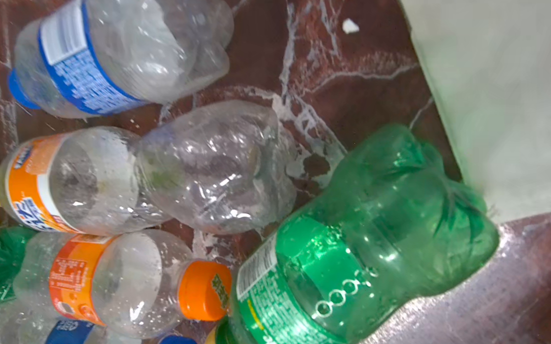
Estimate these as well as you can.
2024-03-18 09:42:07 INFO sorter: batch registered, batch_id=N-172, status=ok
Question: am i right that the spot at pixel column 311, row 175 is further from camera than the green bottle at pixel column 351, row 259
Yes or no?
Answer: Yes

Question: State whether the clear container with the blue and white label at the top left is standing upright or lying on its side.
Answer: It is lying on its side.

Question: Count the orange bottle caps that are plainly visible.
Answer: There is one orange bottle cap plainly visible.

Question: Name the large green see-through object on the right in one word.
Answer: Bottle

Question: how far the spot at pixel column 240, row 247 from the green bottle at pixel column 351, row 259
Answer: Roughly 10.6 cm

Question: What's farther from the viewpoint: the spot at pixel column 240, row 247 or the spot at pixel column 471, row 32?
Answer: The spot at pixel column 240, row 247

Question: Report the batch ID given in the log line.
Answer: The batch ID is N-172.

